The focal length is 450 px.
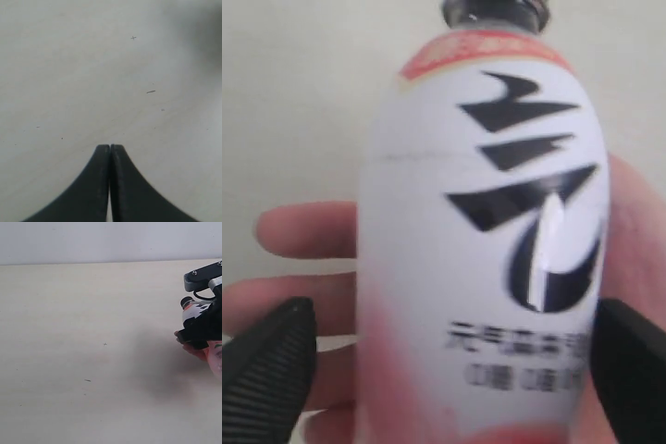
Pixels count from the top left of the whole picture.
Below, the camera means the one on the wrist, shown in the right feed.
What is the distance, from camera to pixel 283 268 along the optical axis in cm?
22.0

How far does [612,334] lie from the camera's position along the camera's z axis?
0.11m

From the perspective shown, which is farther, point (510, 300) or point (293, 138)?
point (293, 138)

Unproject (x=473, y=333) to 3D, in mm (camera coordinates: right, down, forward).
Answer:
(6, 22, 90)

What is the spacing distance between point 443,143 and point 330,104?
0.490 feet

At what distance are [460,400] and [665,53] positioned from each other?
23.8 cm

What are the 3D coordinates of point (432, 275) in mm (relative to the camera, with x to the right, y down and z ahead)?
(-2, 11, 91)

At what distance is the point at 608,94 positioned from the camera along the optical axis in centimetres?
24.5

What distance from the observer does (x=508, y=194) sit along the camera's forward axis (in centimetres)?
9.0

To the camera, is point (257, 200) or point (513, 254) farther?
point (257, 200)

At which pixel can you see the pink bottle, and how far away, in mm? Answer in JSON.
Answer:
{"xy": [483, 232], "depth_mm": 89}

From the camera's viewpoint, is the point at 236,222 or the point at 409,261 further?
the point at 236,222

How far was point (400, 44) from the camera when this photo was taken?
9.07 inches

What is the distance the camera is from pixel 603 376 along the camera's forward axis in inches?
4.42

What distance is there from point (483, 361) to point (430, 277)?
19 mm

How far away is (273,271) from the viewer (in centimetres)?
21.9

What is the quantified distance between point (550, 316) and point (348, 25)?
0.629 feet

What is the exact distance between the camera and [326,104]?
0.737 feet
